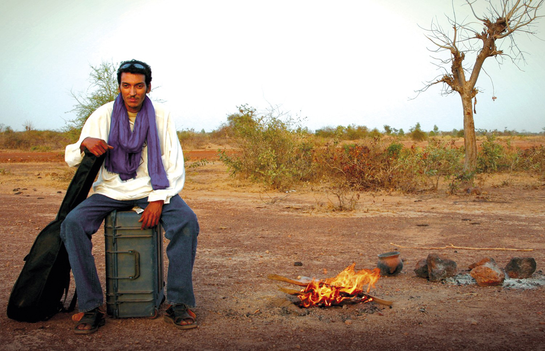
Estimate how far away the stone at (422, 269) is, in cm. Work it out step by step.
Opposite edges: (422, 258), (422, 277)
True size ≈ 17.8 cm
Apparent size = 277 - 258 = 19 px
Focal length ≈ 450 px
Depth = focal length * true size / apparent size = 450 * 17.8 / 19 = 421.6 cm
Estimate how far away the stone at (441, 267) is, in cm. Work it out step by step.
Opposite edges: (427, 267), (456, 267)
True size ≈ 26.7 cm
Apparent size = 456 - 427 = 29 px
Depth = focal length * true size / apparent size = 450 * 26.7 / 29 = 414.3 cm
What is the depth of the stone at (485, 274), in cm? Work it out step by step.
Opposite edges: (470, 274), (504, 274)
True size ≈ 30.0 cm
Apparent size = 504 - 470 = 34 px
Depth = focal length * true size / apparent size = 450 * 30.0 / 34 = 397.1 cm
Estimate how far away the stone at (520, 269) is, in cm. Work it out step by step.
Opposite edges: (504, 268), (536, 268)
True size ≈ 28.6 cm
Apparent size = 536 - 504 = 32 px
Depth = focal length * true size / apparent size = 450 * 28.6 / 32 = 402.2 cm
